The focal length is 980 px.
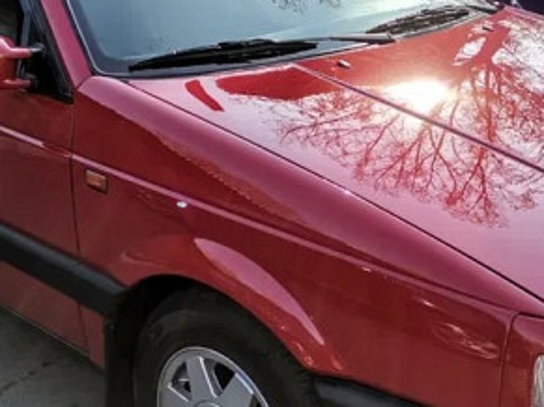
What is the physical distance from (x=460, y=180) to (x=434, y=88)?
51 centimetres

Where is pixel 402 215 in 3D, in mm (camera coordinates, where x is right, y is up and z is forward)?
(258, -23, 1930)

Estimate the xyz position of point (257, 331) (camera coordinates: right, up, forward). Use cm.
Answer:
(-3, -27, 212)

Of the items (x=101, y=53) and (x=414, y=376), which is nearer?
(x=414, y=376)

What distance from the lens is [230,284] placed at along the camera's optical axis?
83.0 inches

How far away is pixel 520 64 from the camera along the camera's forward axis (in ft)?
9.08

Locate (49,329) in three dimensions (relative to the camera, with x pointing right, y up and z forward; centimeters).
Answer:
(-62, -35, 279)

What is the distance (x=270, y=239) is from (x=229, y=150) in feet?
0.81

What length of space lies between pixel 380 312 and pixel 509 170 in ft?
1.56

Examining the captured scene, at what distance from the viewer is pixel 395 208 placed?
1953 millimetres

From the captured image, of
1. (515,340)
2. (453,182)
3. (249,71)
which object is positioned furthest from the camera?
(249,71)

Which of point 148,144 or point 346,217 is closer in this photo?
point 346,217

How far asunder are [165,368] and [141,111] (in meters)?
0.62

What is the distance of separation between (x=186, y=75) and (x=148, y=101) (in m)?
0.18

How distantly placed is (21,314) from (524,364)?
64.6 inches

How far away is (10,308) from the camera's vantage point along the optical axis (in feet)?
9.65

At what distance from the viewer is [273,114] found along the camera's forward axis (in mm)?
2289

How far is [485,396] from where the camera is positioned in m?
1.79

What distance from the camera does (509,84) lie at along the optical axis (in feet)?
8.51

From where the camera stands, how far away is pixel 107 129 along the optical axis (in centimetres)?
240

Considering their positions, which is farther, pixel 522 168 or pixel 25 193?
pixel 25 193

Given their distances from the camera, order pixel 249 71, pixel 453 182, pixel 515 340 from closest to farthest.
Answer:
pixel 515 340, pixel 453 182, pixel 249 71

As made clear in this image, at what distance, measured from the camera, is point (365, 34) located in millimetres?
2844
